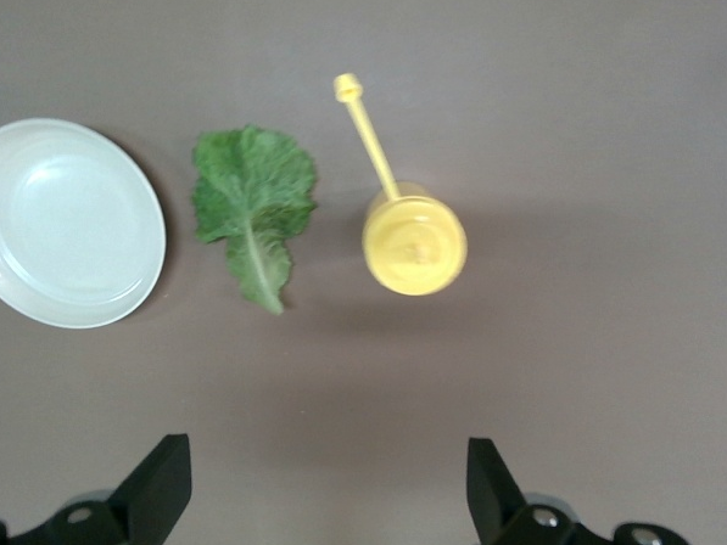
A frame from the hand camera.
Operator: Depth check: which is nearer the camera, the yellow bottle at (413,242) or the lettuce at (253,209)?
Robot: The yellow bottle
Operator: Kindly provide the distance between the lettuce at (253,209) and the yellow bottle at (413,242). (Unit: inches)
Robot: 8.1 inches
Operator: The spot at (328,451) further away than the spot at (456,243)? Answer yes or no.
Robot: Yes
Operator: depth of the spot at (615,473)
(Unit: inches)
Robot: 20.5 inches
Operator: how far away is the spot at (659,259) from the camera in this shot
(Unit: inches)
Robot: 18.1 inches
